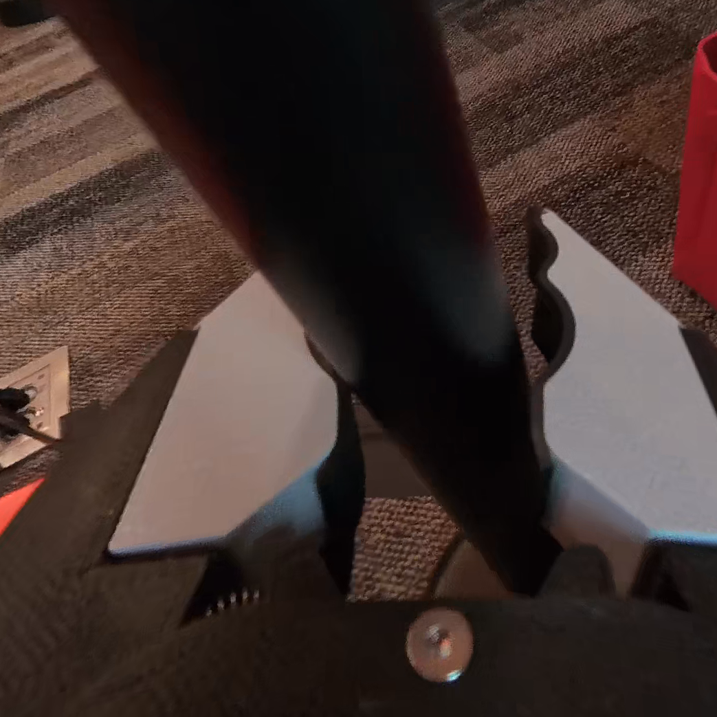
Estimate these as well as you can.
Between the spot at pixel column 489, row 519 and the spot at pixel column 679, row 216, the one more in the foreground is the spot at pixel column 489, row 519.
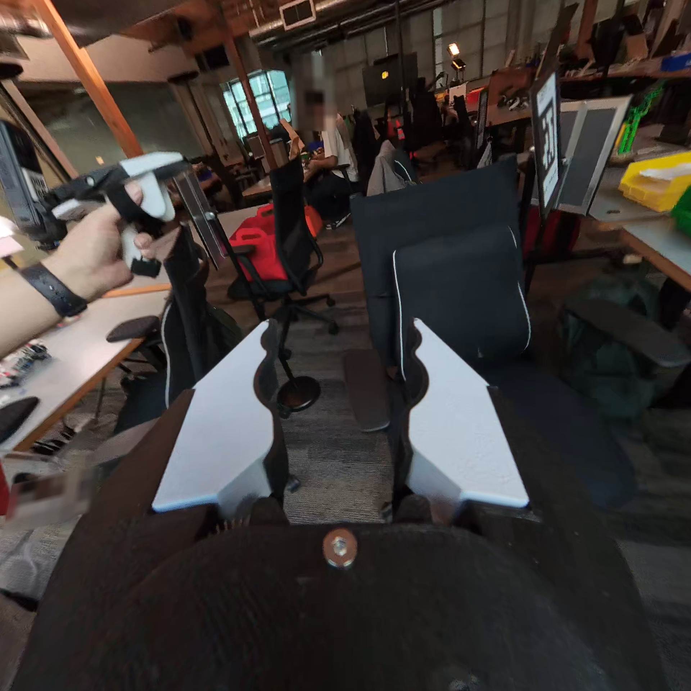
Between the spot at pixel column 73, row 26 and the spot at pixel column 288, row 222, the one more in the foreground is the spot at pixel column 288, row 222.
